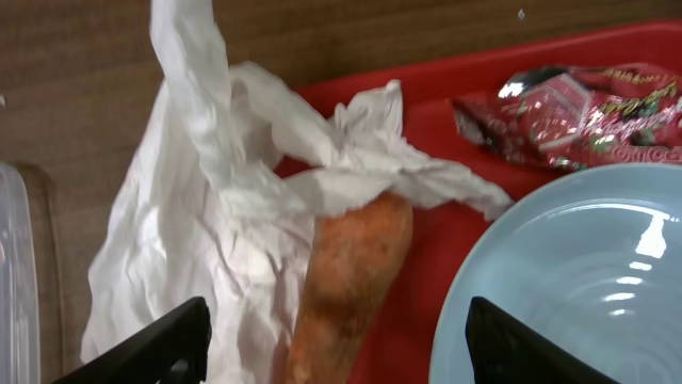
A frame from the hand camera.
Which horizontal direction must the white tissue near (209,235) itself travel to be centred in the picture?
Answer:
Right
Ignoring horizontal offset, is the red snack wrapper near (573,117) down or up from the pale blue plate near (573,262) in the frame?
Answer:
Up
in the photo, does the red snack wrapper near (573,117) have to go down or up to get to the white tissue near (209,235)?
Answer:
Down
Imagine someone sliding the red snack wrapper near (573,117) over to the white tissue near (209,235). Right or left, in the image?
Answer:
Left
